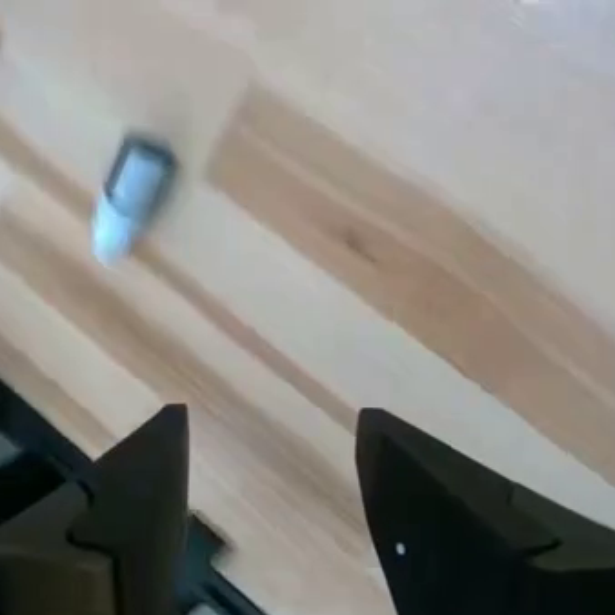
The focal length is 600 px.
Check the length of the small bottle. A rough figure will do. 2 inches
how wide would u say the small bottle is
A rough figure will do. 1 inch
